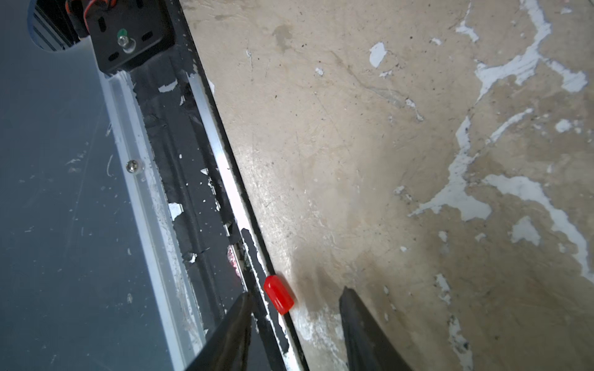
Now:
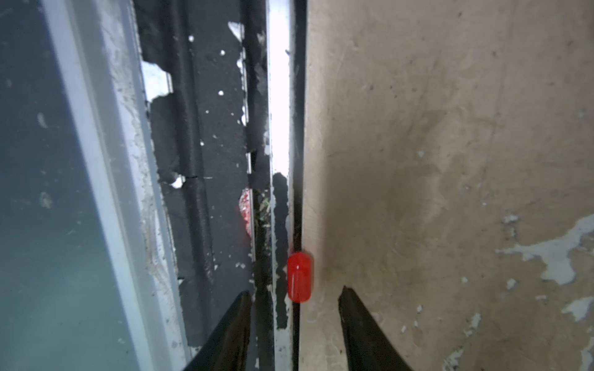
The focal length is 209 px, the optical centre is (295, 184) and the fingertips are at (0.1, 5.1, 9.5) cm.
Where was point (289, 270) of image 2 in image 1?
[267, 291]
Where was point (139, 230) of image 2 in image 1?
[176, 297]
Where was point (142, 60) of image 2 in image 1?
[168, 203]
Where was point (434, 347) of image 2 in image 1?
[427, 327]
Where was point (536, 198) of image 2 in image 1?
[406, 169]
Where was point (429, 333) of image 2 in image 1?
[411, 313]
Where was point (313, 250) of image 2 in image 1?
[283, 271]
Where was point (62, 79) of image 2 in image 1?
[137, 227]
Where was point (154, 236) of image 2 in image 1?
[185, 299]
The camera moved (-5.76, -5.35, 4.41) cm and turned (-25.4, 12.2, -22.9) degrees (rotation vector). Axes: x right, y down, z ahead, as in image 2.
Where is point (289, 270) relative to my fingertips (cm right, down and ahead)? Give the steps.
Same point in image 1: (267, 291)
Lens distortion: small
With the camera's turn undone = (267, 291) rotated by (25.4, -12.2, 22.9) degrees = (205, 169)
Parallax in y = 169 - 270 = -101 px
Pixels from centre = 169 - 184 = -15 px
Depth = (focal length · move down - pixels from centre · move ahead) / parallax = (209 · (-5.35) - (-15) · 4.41) / (-101) = (-1118.15 - (-66.15)) / (-101) = -1052 / (-101) = 10.4 cm
Right of the camera ≈ -0.3 cm
Down from the camera ≈ 4.0 cm
Offset = (right, down, depth) - fingertips = (-0.3, 4.0, 10.4) - (0.1, 5.1, 9.5) = (-0.4, -1.1, 0.9) cm
Between the fingers? maybe
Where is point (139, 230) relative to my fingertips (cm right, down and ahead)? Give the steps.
Same point in image 1: (176, 297)
Lens distortion: small
With the camera's turn undone = (176, 297) rotated by (25.4, -12.2, 22.9) degrees = (102, 140)
Parallax in y = 140 - 230 = -90 px
Pixels from centre = 140 - 184 = -44 px
Depth = (focal length · move down - pixels from centre · move ahead) / parallax = (209 · (-5.35) - (-44) · 4.41) / (-90) = (-1118.15 - (-194.04)) / (-90) = -924.11 / (-90) = 10.3 cm
Right of the camera ≈ -7.7 cm
Down from the camera ≈ 2.1 cm
Offset = (right, down, depth) - fingertips = (-7.7, 2.1, 10.3) - (0.1, 5.1, 9.5) = (-7.8, -3.0, 0.8) cm
Between the fingers? no
